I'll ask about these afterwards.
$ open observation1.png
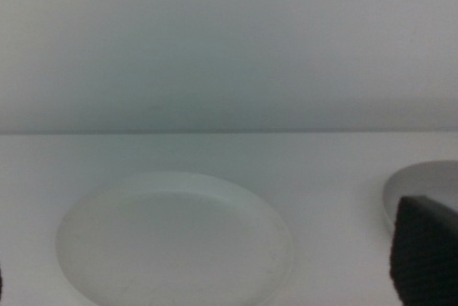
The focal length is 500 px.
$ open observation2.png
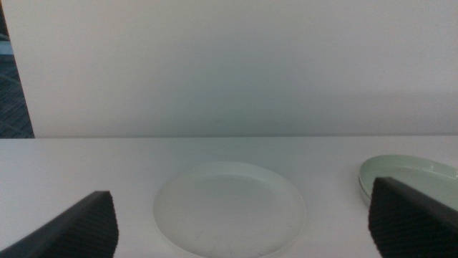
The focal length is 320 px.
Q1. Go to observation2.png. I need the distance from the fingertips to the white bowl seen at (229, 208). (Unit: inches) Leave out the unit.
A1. 11.8

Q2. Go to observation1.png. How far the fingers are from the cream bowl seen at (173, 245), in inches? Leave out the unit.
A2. 11.7

